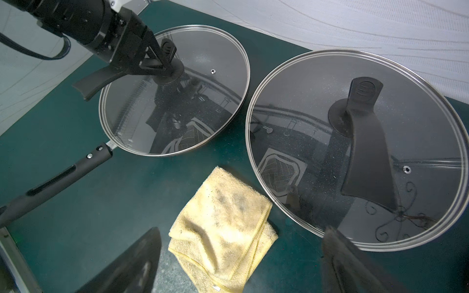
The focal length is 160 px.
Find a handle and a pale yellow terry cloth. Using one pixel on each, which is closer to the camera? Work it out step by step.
Handle: at (90, 84), depth: about 24.6 cm
Pale yellow terry cloth: at (222, 234), depth: about 28.9 cm
Compare the depths: 24.6 < 28.9
Closer: handle
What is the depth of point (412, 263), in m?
0.25
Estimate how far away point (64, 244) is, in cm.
32.4
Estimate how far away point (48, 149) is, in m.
0.42
